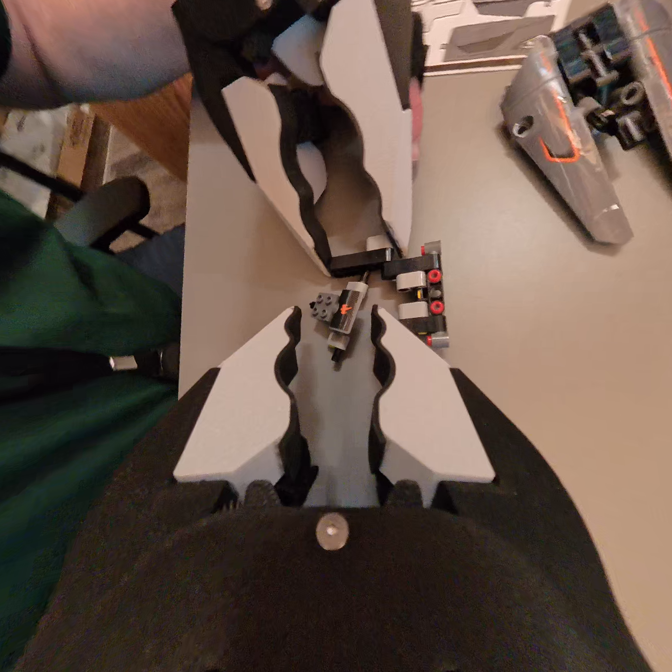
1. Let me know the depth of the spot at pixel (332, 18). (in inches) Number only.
4.2
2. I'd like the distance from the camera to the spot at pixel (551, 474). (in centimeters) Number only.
6.3
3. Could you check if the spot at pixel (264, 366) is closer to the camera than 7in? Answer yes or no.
yes
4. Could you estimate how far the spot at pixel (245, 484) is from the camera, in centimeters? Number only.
6.4
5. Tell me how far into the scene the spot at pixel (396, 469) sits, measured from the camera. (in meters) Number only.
0.071
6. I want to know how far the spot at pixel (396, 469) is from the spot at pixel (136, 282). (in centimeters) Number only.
25.4
